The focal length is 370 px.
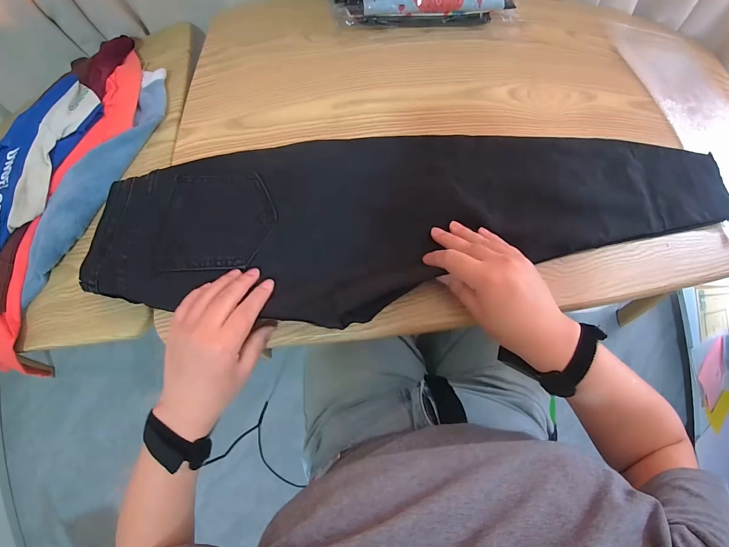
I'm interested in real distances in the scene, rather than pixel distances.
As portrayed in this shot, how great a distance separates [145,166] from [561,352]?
0.510 m

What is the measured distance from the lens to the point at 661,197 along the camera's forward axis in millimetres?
349

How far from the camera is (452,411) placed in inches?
15.51

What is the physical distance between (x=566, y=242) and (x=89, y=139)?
0.636 meters

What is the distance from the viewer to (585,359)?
0.850ft

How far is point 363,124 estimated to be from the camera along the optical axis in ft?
1.277

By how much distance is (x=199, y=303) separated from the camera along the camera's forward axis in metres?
0.297

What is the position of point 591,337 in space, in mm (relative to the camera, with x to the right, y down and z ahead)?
(192, 54, 265)

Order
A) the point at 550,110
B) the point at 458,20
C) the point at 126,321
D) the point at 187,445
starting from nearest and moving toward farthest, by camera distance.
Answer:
the point at 187,445, the point at 126,321, the point at 550,110, the point at 458,20

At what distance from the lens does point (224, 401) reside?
28.0cm

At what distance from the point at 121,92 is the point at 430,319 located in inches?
22.28

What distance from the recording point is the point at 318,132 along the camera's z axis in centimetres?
38.8

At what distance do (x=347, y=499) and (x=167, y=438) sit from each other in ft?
0.516

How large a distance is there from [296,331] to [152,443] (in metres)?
0.172

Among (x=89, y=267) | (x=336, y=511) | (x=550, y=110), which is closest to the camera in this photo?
(x=336, y=511)

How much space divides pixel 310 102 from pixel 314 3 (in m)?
0.262

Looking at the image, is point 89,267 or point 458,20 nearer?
point 89,267

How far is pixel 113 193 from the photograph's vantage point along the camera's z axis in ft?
1.162

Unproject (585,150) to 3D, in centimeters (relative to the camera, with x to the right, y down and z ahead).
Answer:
(26.3, -14.7, 36.5)

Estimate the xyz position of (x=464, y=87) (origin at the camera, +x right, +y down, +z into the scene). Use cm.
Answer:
(12.7, -23.6, 41.2)

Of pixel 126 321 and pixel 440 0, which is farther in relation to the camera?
pixel 440 0

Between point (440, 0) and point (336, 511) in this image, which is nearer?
point (336, 511)

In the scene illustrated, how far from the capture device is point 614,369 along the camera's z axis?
25.9 centimetres
